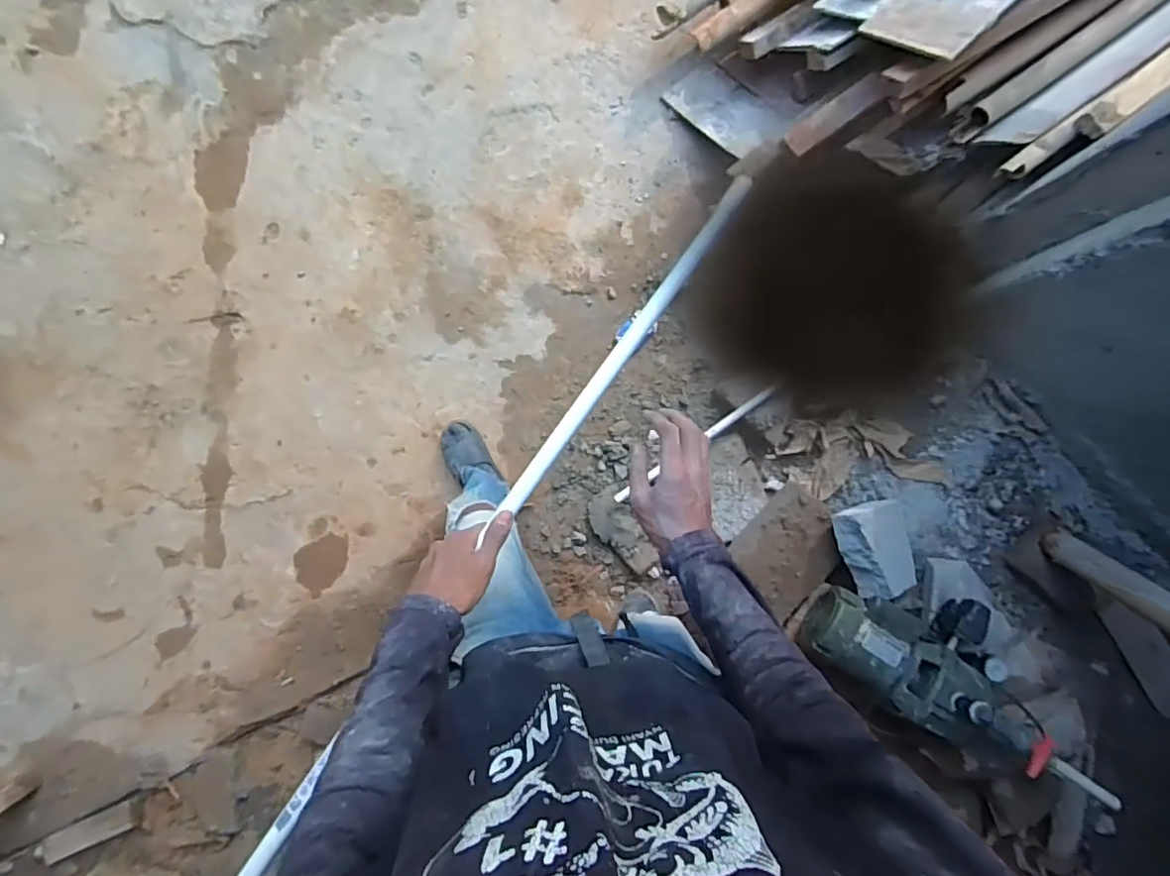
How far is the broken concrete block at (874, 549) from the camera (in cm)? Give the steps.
Edge pixels: (863, 503), (888, 600)
True span ~ 23.0 cm
Span in pixels = sqrt((888 - 863)**2 + (600 - 503)**2) = 100 px
Focal length ~ 590 px
Depth = focal length * true span / span in pixels = 590 * 23.0 / 100 = 135.7 cm
